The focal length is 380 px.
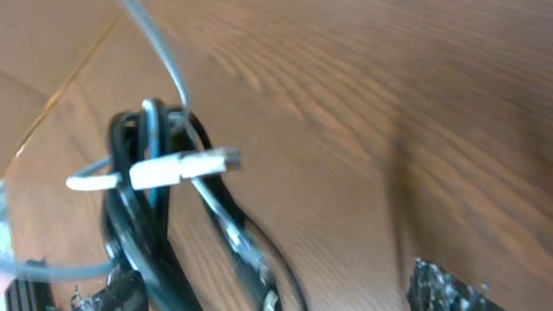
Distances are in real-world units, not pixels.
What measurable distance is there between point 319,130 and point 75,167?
0.449m

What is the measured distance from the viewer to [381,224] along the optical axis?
28.1 centimetres

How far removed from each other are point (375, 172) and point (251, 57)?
233mm

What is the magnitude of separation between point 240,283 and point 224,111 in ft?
0.672

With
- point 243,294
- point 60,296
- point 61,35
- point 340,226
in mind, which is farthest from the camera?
point 61,35

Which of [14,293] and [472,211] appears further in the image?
[14,293]

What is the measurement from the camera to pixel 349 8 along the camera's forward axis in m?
0.398

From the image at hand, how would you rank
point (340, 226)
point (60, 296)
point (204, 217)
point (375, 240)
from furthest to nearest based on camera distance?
point (60, 296) → point (204, 217) → point (340, 226) → point (375, 240)

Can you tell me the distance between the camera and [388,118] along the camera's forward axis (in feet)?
1.038

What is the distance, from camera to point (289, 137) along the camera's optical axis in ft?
1.211

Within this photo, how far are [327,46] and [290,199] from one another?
0.551 ft

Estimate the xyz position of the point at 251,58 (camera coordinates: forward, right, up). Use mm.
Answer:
(459, -30, 118)

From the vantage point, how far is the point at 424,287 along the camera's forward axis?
81 mm

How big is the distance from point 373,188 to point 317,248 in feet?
0.217

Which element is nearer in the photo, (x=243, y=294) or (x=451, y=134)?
(x=451, y=134)

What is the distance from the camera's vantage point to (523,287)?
0.217 meters

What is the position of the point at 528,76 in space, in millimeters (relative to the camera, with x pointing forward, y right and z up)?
(268, 178, 56)

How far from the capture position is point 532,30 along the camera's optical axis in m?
0.281

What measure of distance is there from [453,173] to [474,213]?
0.107 ft

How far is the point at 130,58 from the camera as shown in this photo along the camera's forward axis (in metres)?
0.657

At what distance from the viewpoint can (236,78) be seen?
45.7 centimetres

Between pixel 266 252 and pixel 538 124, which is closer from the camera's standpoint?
pixel 538 124

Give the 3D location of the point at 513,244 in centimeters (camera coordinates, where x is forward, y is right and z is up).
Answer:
(22.9, 14.6, -5.5)
